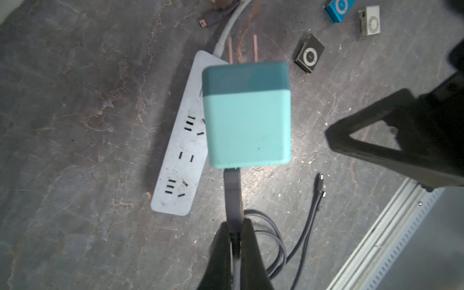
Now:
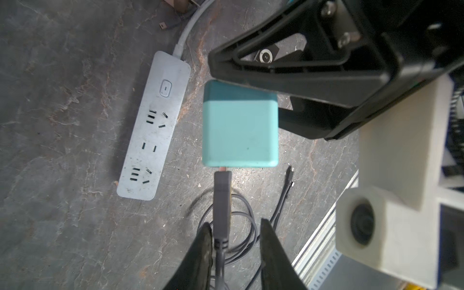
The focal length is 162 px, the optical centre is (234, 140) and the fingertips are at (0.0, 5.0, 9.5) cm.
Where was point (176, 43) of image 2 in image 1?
[216, 41]
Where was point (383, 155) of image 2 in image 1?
out of view
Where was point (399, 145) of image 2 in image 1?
out of view
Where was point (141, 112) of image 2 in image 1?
[179, 118]
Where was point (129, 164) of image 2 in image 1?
[165, 176]
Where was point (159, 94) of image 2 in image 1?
[199, 98]
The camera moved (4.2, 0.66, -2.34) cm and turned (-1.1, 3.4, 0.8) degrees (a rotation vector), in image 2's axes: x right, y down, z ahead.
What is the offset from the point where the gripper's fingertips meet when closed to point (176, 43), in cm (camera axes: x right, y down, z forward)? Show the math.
In image 1: (216, 41)
Lens distortion: small
Without the rotation = (216, 41) rotated by (1.1, -3.4, -0.8) degrees = (204, 36)
Parallax in x = 204 - 176 = 28 px
Pixels from centre = 204 - 234 = -30 px
Depth = (focal length · move right - pixels from centre · move ahead) / parallax = (162 · 4.2 - (-30) · (-2.34)) / 28 = (680.4 - 70.2) / 28 = 610.2 / 28 = 21.8 cm
Right of the camera ≈ -7.8 cm
Down from the camera ≈ -12.3 cm
From the fingertips = (right, down, depth) - fingertips = (-7.8, -12.3, 21.8) - (0.0, 5.0, 9.5) = (-7.8, -17.3, 12.3) cm
Between the fingers? no
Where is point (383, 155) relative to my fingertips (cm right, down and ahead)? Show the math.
In image 1: out of view, so can't triangulate
Depth by eye ≈ 9.2 cm
Right of the camera = (x - centre x) · depth / focal length = (383 - 234) · 9.2 / 162 = 8.5 cm
Down from the camera = (y - centre y) · depth / focal length = (155 - 140) · 9.2 / 162 = 0.9 cm
From the fingertips = (right, down, depth) - fingertips = (8.5, 0.9, 9.2) - (0.0, 5.0, 9.5) = (8.5, -4.1, -0.3) cm
Between the fingers? no
